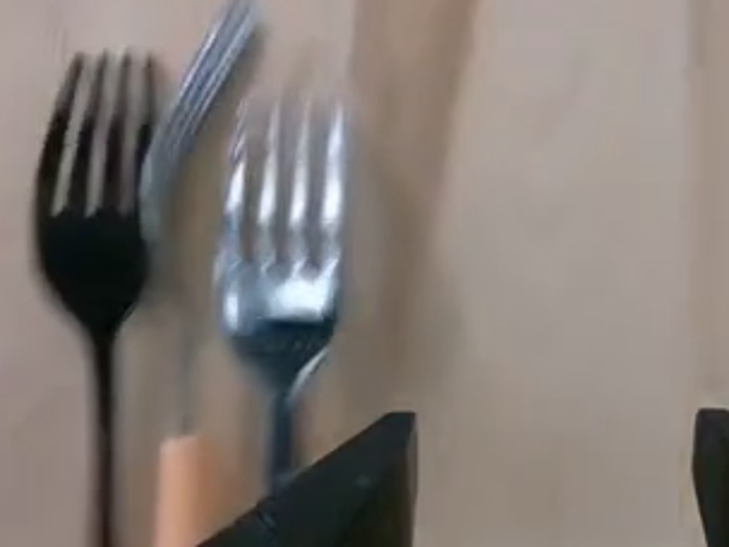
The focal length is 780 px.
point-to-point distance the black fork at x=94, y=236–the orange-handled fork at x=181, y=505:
5.9 cm
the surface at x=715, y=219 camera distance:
18.3 cm
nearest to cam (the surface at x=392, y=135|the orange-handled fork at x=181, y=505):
the orange-handled fork at x=181, y=505
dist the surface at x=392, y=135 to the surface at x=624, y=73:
6.0 cm
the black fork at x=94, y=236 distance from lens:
17.3 cm
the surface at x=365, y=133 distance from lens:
18.6 cm
